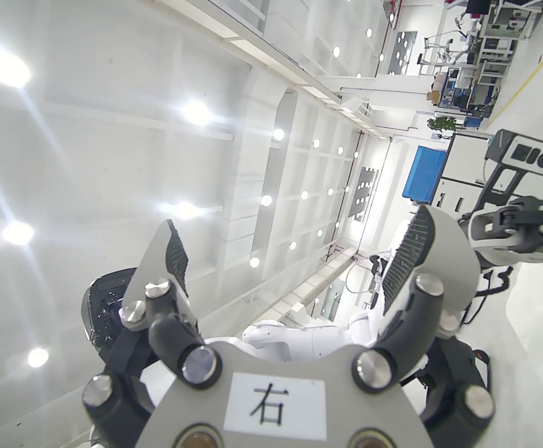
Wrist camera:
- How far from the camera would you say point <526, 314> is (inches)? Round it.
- It's about 16 in away.
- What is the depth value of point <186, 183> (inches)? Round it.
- The camera is 160 in from point <186, 183>.
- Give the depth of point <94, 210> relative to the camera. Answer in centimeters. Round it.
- Maybe 328 cm.
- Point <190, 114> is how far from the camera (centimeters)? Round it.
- 368 cm from the camera.
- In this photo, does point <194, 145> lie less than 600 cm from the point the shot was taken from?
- Yes
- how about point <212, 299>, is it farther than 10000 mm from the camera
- No
